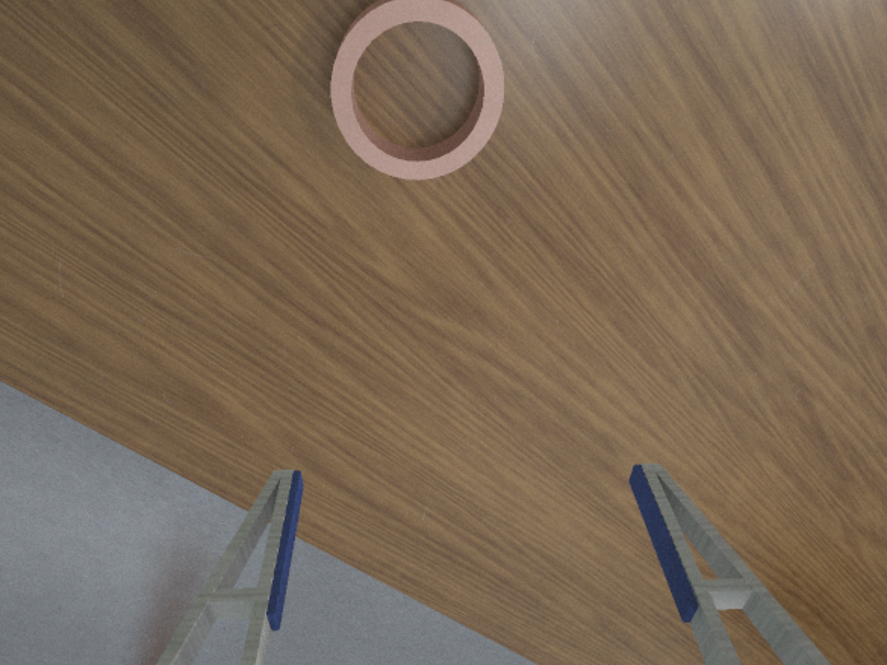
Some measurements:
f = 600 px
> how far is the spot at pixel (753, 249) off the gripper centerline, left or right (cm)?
Close to 24.3 centimeters right.
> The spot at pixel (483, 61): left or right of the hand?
Right for the spot at pixel (483, 61).
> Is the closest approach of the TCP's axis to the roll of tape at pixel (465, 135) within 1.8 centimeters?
No.
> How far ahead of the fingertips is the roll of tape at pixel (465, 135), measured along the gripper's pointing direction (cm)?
29.3 centimeters forward.
